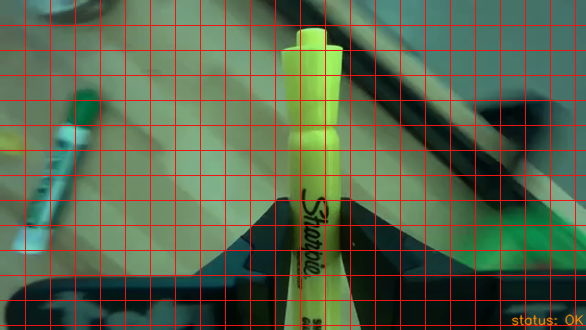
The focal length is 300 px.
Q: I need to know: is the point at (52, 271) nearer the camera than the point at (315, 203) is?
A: No
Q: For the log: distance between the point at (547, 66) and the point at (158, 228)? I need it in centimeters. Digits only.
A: 33.7
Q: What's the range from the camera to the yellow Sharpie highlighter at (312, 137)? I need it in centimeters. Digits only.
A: 8.8
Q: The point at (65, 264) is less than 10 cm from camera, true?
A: No
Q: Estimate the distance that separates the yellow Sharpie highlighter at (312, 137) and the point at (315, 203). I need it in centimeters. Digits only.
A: 2.0
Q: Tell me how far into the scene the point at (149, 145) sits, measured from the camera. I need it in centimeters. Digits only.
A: 21.9
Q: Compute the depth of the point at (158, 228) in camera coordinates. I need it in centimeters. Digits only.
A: 22.1
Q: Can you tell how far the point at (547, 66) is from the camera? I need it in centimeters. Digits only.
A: 24.4
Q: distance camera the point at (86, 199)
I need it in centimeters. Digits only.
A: 21.9
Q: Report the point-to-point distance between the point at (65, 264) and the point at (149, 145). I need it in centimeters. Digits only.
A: 10.9
